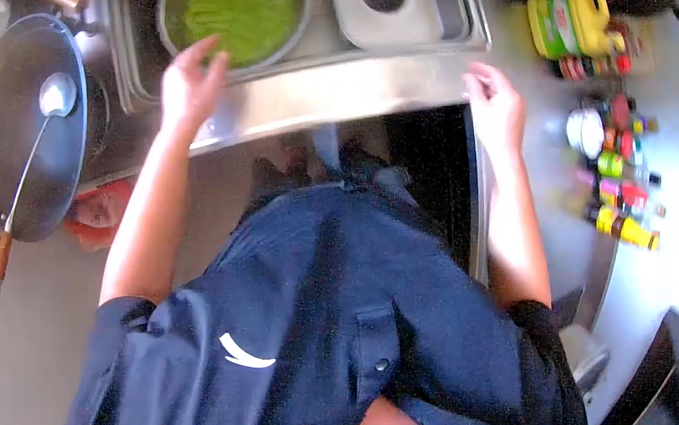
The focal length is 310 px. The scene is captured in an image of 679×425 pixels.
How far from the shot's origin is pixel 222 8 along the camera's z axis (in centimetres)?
59.9

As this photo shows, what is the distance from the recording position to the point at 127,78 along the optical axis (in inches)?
18.05

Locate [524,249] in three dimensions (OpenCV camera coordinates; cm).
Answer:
(25.4, 5.0, 37.0)

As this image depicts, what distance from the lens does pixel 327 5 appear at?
576mm

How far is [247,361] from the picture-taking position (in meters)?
0.172

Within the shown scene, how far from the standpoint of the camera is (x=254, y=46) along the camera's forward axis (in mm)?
633

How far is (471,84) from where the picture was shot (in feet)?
1.278

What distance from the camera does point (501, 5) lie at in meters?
0.497

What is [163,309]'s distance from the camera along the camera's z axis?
0.205 metres

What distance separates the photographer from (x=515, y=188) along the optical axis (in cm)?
38.0
